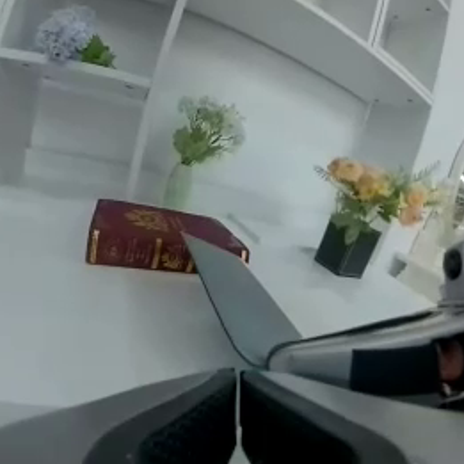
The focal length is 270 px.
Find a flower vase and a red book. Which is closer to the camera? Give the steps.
Flower vase: at (342, 258), depth ≈ 55.4 cm
Red book: at (137, 237), depth ≈ 32.2 cm
Compare the depths: 32.2 < 55.4
Closer to the camera: red book
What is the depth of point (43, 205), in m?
0.42
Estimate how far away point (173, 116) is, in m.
0.64
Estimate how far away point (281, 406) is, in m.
0.08
